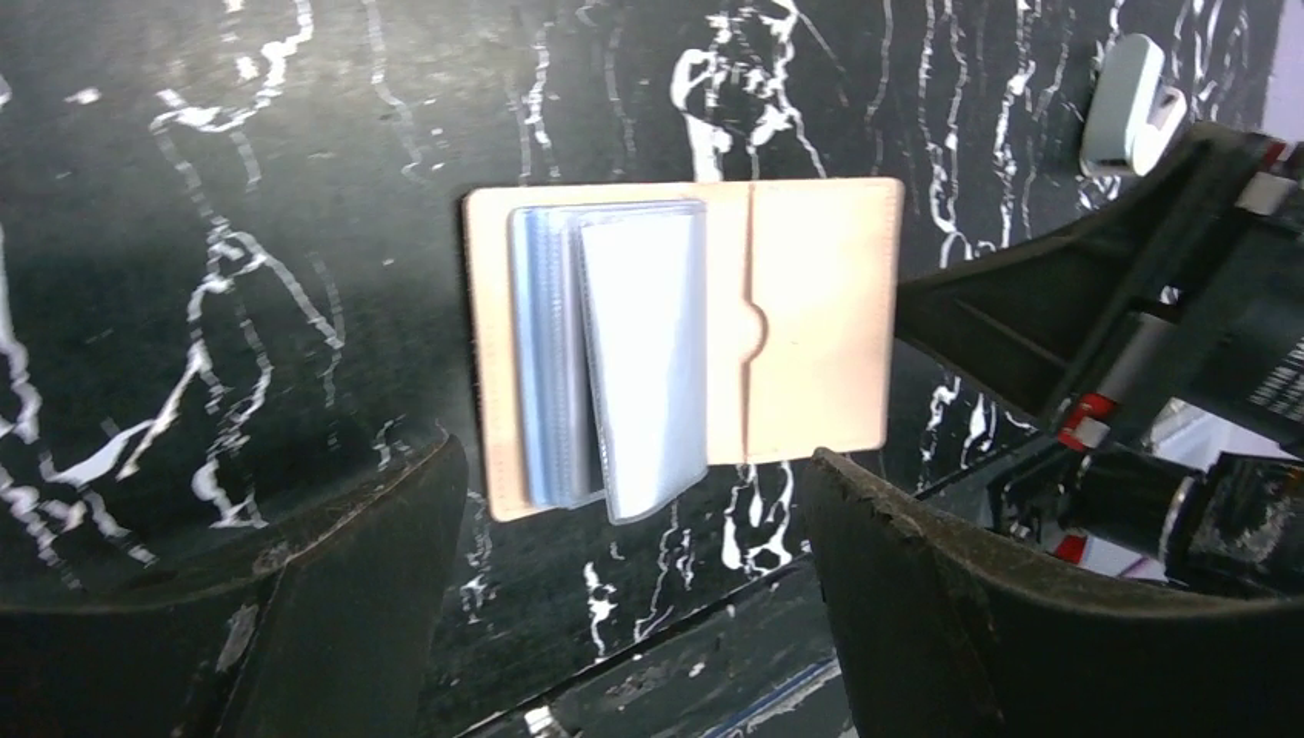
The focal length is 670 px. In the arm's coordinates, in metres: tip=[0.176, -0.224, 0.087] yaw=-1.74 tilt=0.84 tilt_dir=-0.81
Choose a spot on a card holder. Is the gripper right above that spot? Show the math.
Card holder: pixel (685, 346)
Going straight down, the gripper lands at: (510, 390)
Offset right in the image ≈ 0.056 m
Offset up in the image ≈ 0.010 m
Image right, in the arm's axes = (cos(yaw), sin(yaw)) = (cos(-1.74), sin(-1.74)) = (-0.168, -0.986)
Image up, in the arm's axes = (-sin(yaw), cos(yaw)) = (0.986, -0.168)
Move = offset right × image right + offset up × image up = 0.056 × (-0.168, -0.986) + 0.010 × (0.986, -0.168) = (0.000, -0.057) m
Target = tip + move = (0.176, -0.224) + (0.000, -0.057) = (0.176, -0.281) m
Length of the move = √(0.000² + (-0.057)²) = 0.057 m
Lined up (within 0.02 m)? 0.057 ≥ 0.02, so no
